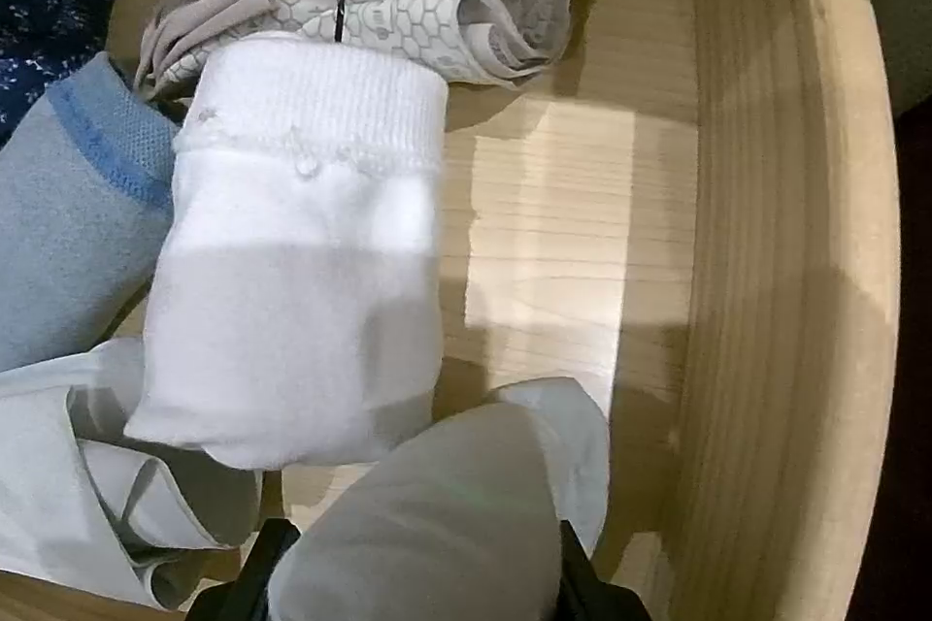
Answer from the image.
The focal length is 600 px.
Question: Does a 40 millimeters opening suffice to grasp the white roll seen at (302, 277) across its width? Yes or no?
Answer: no

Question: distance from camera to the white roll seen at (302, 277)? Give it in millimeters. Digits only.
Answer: 110

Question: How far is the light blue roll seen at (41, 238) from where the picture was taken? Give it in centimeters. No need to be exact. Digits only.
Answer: 12

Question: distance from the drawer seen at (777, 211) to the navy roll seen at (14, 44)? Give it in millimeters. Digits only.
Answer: 211

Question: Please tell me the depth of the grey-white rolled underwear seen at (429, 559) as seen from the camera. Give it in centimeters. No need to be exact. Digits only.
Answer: 9

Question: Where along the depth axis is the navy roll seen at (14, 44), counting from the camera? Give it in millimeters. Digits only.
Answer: 134

